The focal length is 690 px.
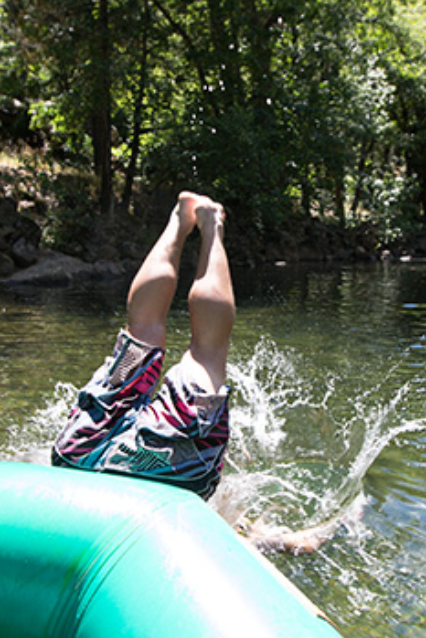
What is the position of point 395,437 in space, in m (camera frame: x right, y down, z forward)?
(1.43, 0.93, 5.35)

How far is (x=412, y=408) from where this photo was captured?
19.8ft

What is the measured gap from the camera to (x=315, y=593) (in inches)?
126

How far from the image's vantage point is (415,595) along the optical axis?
3180mm

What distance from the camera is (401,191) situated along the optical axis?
2456 centimetres

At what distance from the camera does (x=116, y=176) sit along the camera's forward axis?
1981cm

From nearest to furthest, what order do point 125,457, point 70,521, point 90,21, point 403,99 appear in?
point 70,521
point 125,457
point 90,21
point 403,99

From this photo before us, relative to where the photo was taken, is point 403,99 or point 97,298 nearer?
point 97,298

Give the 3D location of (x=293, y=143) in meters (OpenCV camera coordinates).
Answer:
(2.29, -4.92, 19.58)

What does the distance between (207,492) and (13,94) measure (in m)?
19.4

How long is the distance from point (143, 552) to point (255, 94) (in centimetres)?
1930

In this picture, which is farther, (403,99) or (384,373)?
(403,99)

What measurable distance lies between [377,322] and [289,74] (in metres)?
11.8

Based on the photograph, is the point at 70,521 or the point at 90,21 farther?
the point at 90,21

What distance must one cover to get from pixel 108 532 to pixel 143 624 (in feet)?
1.02

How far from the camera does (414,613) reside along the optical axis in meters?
3.03

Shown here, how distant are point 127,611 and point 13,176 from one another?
15.6m

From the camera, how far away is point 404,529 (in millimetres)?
3837

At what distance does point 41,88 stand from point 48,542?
1925cm

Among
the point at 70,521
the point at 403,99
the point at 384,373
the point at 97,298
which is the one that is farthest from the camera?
the point at 403,99

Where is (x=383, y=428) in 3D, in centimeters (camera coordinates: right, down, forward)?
(136, 88, 549)

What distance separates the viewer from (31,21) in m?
15.9

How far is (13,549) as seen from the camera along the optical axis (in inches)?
80.0
